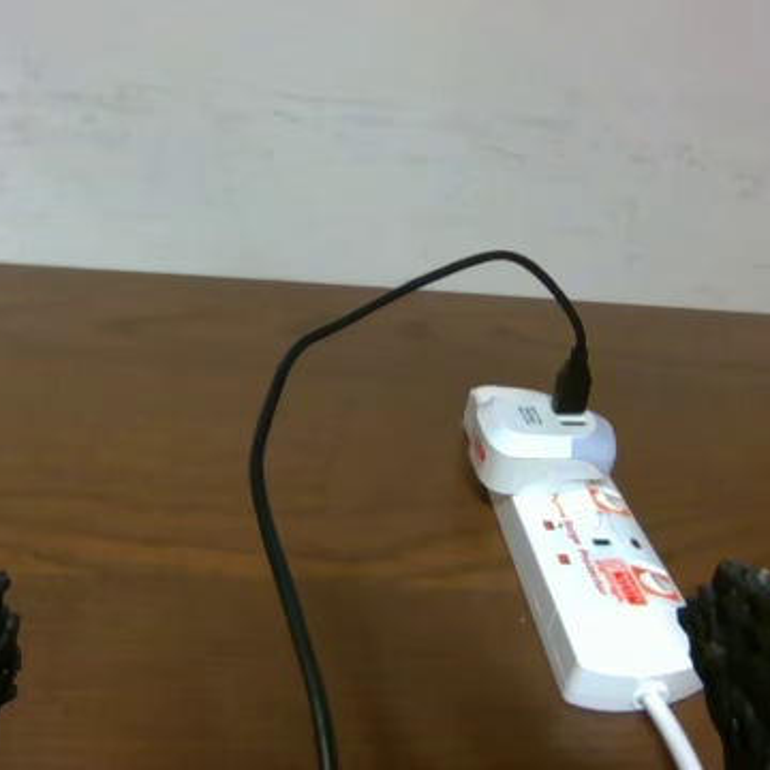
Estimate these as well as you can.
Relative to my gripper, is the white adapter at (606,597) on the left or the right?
Right

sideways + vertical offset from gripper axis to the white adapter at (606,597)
0.117 meters right, then 0.140 meters down

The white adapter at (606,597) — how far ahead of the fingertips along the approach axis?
0.164 meters

